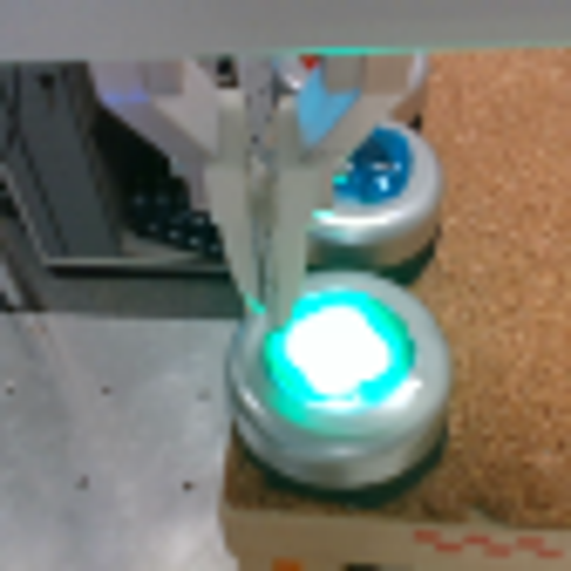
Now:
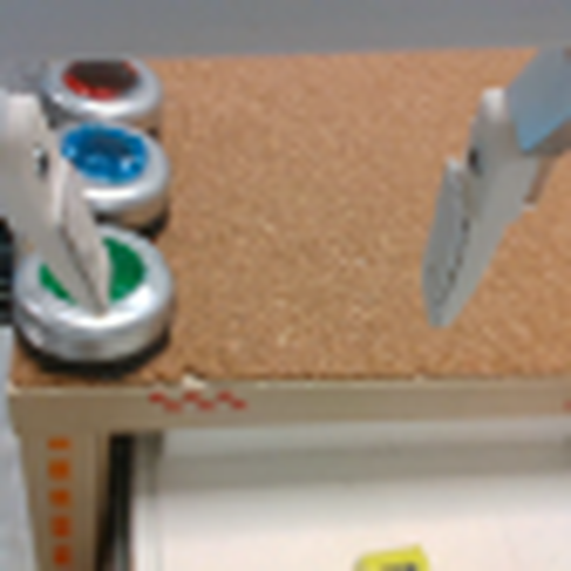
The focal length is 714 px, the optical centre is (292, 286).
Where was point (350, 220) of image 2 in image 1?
out of view
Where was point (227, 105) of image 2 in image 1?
[514, 74]
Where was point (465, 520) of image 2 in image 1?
out of view
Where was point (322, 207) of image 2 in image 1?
out of view
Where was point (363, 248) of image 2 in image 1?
out of view
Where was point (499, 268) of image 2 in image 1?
out of view
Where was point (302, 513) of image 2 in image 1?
out of view
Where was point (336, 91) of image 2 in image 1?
out of view
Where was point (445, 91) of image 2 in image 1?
out of view
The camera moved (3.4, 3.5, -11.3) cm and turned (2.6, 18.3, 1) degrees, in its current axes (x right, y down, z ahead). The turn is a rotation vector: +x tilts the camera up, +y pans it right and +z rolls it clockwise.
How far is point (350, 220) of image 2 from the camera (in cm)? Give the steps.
Same point in image 1: out of view, so can't triangulate
Depth by eye: about 43.0 cm
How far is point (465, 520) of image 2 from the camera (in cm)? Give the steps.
Same point in image 1: out of view, so can't triangulate
Depth by eye: about 43.1 cm
